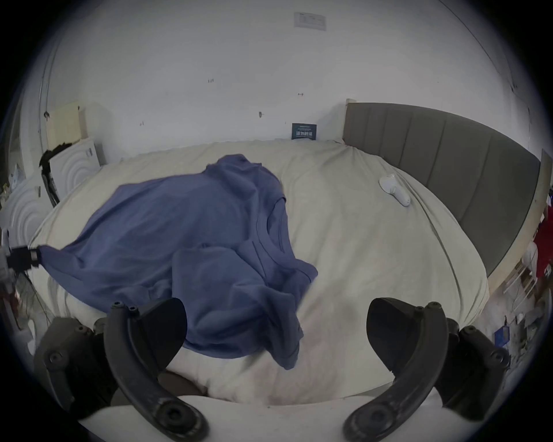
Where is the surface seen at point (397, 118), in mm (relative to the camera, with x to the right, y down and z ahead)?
(474, -402, 442)

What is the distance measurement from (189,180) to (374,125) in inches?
32.21

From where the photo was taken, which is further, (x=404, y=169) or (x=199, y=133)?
(x=199, y=133)

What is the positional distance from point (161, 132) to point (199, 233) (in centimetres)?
126.0

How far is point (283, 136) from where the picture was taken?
108.0 centimetres

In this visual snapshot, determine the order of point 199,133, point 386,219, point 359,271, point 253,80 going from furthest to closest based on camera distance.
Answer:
point 199,133
point 253,80
point 386,219
point 359,271

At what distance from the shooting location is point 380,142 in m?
0.58

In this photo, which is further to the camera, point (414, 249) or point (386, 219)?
point (386, 219)

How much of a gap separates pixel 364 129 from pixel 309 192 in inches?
25.33

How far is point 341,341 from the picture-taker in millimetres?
144

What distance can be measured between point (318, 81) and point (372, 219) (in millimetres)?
1091

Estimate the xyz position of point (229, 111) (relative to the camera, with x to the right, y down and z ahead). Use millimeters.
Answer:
(-329, -761, 943)

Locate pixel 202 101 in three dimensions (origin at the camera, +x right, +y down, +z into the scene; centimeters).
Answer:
(-52.0, -84.4, 86.9)

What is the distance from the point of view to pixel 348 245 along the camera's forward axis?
0.26m

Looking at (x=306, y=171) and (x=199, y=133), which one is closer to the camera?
(x=306, y=171)

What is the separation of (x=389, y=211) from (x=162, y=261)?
0.47 metres

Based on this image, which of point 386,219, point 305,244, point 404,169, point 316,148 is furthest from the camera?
point 316,148

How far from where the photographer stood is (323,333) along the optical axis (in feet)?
0.50

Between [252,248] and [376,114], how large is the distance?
813 millimetres

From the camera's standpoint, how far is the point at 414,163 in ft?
1.31

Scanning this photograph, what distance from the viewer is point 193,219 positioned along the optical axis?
0.976 ft

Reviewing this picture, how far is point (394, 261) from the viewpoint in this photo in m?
0.22

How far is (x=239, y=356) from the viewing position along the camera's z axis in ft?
0.43
